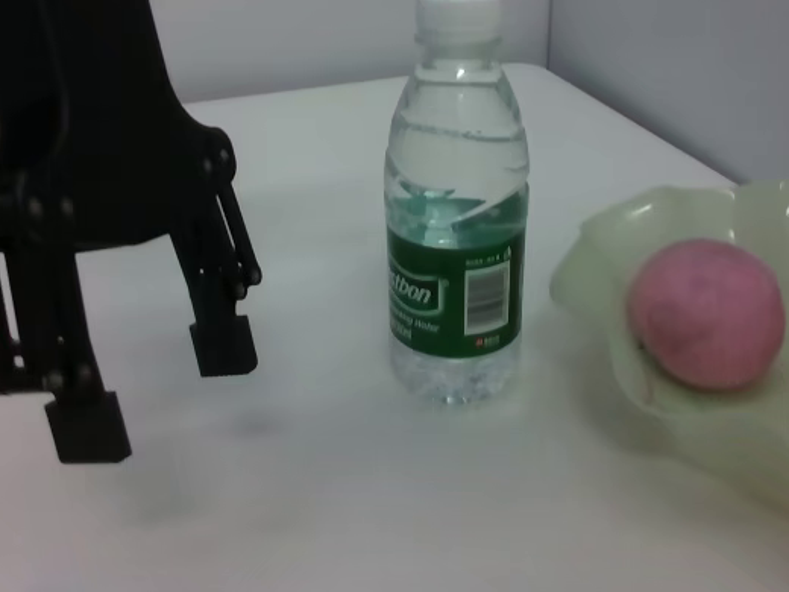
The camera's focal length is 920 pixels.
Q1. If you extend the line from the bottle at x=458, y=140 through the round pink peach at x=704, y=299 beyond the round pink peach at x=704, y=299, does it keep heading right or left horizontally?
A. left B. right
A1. B

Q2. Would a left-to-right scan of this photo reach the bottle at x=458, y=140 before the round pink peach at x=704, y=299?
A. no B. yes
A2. B

